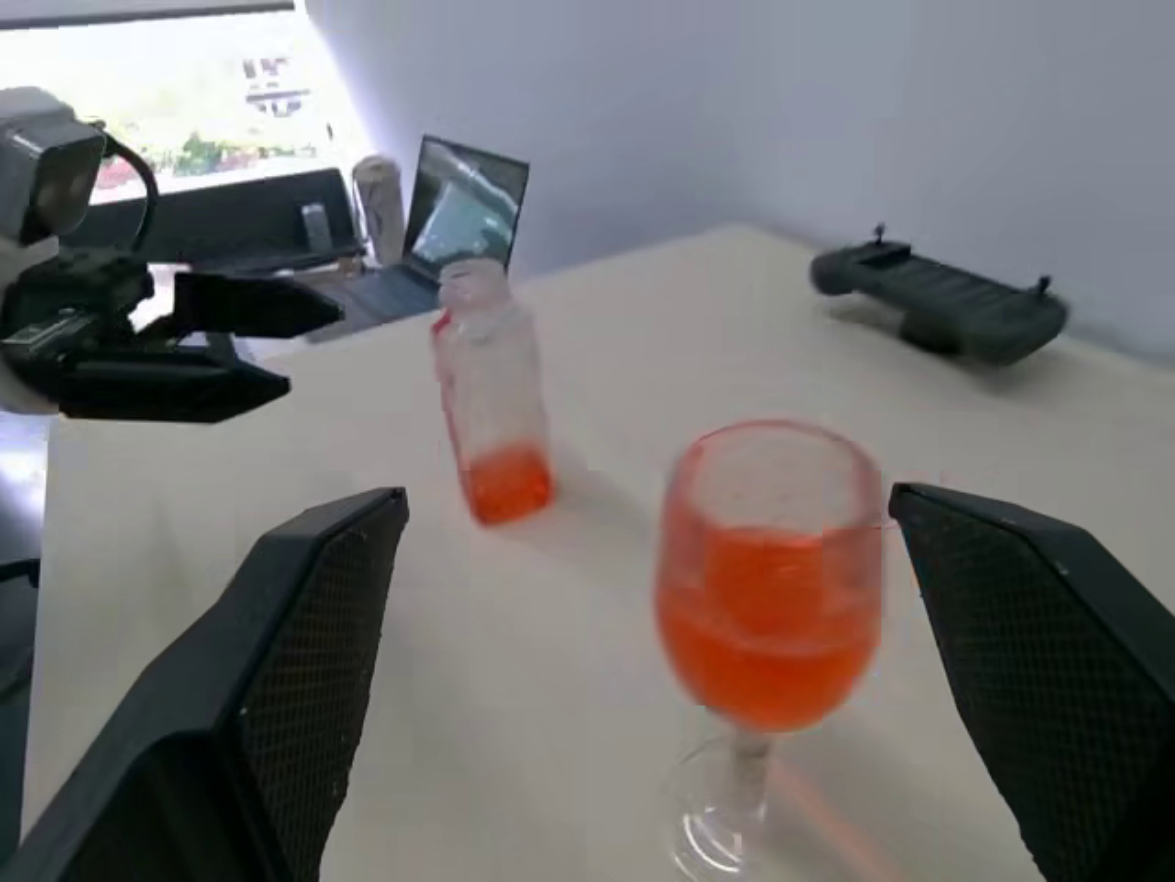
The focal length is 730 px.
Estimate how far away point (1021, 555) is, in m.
0.075
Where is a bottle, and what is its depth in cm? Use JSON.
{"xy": [483, 335], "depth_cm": 37.1}
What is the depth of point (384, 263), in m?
1.341
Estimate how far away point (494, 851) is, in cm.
28.4
